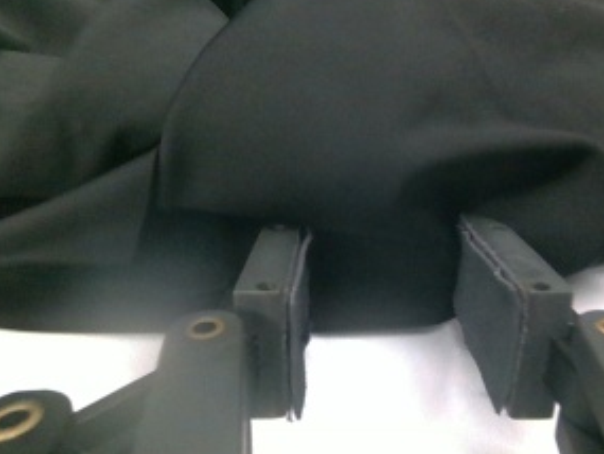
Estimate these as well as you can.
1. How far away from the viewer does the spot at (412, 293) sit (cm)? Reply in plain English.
The depth of the spot at (412, 293) is 9.2 cm.
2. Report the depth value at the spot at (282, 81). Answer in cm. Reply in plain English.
The camera is separated from the spot at (282, 81) by 8.7 cm.
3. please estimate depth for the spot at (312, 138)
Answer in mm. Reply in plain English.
The spot at (312, 138) lies at roughly 84 mm from the camera.
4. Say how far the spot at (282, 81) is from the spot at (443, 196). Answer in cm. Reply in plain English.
The direct distance between the spot at (282, 81) and the spot at (443, 196) works out to 3.8 cm.
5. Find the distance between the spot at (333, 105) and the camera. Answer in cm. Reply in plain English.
Measured from the camera, the spot at (333, 105) is 8.5 cm away.
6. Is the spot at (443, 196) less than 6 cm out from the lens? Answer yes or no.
No
